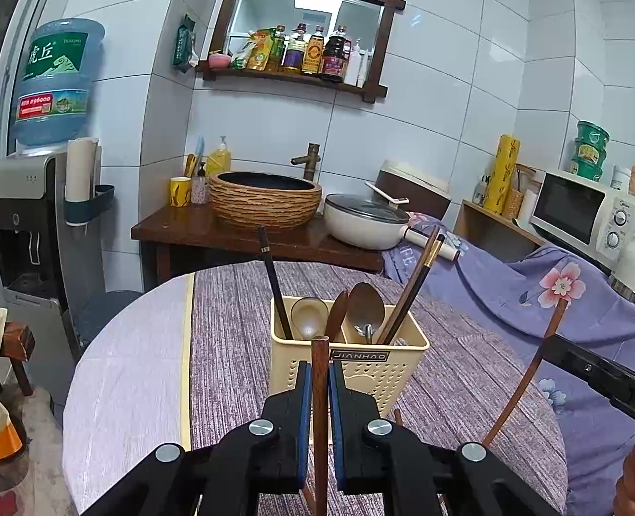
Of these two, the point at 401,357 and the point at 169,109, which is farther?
the point at 169,109

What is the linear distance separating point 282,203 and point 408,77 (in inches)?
33.01

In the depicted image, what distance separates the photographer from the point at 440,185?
1118 millimetres

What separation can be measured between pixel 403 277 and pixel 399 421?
0.61 metres

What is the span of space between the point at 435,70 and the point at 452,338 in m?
1.18

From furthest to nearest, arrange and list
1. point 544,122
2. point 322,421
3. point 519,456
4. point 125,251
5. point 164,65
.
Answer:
point 544,122
point 125,251
point 164,65
point 519,456
point 322,421

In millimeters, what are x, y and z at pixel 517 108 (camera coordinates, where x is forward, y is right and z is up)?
(1161, 999, 792)

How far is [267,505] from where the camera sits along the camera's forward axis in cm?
21.7

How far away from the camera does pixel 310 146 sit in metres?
1.13

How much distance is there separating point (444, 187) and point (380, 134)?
35.0 centimetres

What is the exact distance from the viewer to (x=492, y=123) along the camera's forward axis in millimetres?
1200

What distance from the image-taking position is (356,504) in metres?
0.23

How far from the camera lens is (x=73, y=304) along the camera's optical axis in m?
0.72

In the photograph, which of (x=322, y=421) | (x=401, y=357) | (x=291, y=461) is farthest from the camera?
(x=401, y=357)

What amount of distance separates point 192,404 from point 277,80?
1.20 meters

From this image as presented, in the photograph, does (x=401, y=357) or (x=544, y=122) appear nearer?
(x=401, y=357)

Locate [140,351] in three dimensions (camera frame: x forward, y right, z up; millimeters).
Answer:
(370, -256, -129)

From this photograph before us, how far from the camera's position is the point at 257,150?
120.5 cm

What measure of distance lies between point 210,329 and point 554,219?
1139 millimetres

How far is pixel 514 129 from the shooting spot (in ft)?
3.95

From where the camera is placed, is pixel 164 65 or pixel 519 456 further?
pixel 164 65

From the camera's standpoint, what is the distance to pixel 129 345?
1.230 ft

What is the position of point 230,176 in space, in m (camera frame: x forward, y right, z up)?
(1.056, -0.316, 0.302)
